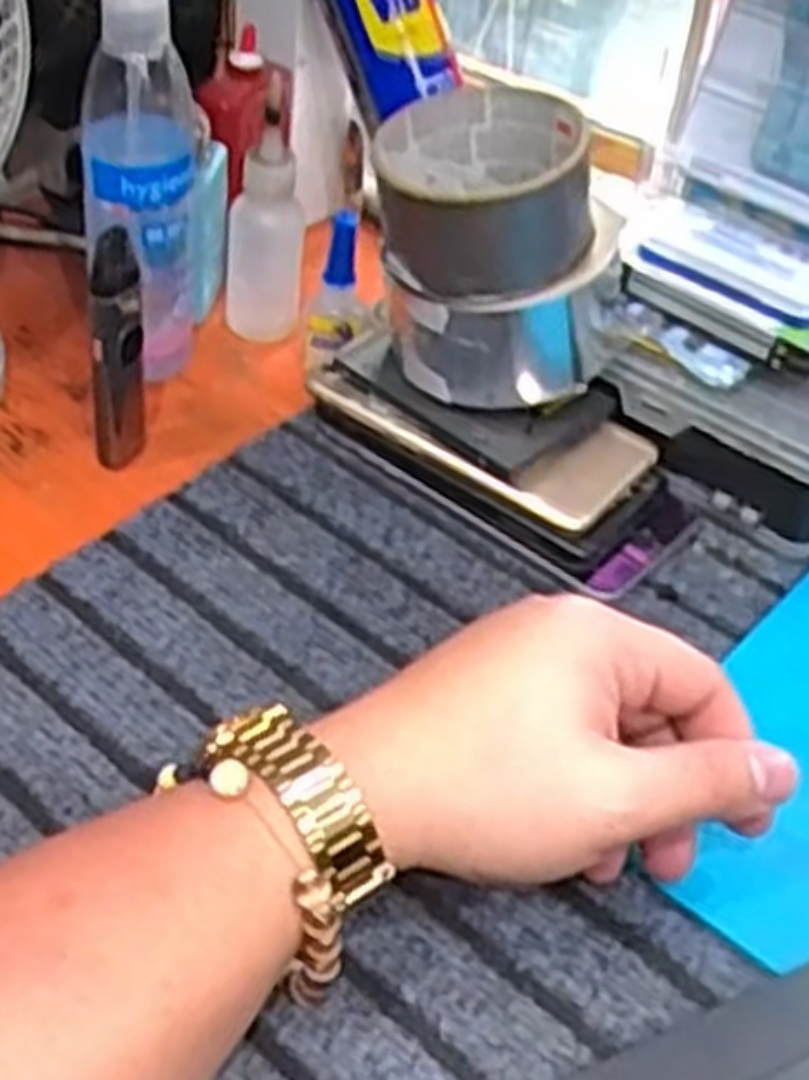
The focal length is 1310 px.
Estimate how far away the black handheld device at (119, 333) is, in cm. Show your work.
Edge pixels: (111, 226), (122, 467)
Actual size ≈ 10.0 cm
Size in pixels = √((122 - 111)² + (467 - 226)²) = 241 px
Distance from the camera = focal length · actual size / size in pixels = 1310 · 10.0 / 241 = 54.4 cm
